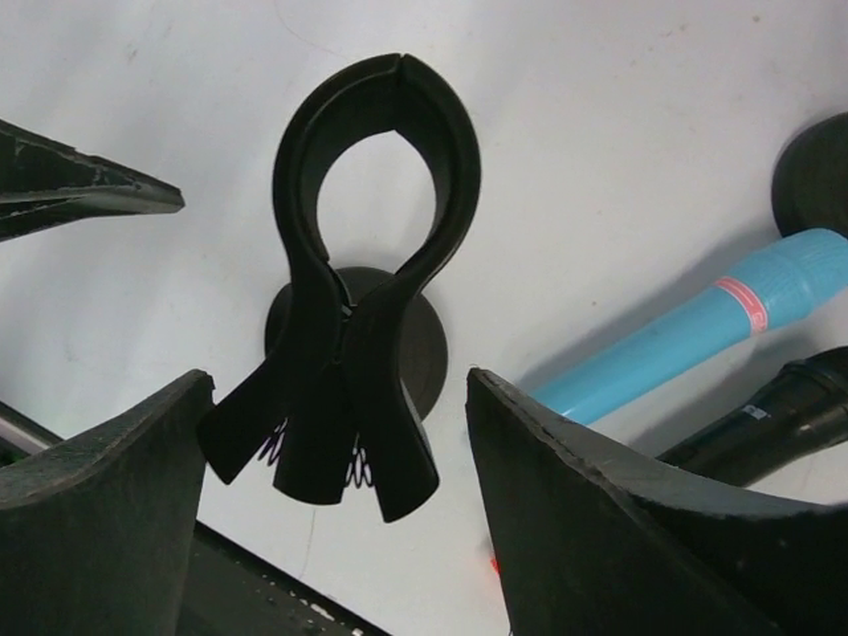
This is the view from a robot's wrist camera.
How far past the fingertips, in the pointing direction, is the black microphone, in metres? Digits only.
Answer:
0.074
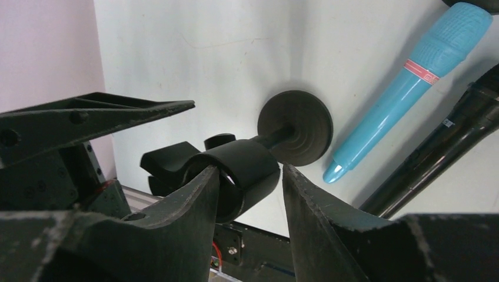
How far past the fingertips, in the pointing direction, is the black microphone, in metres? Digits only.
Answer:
0.086
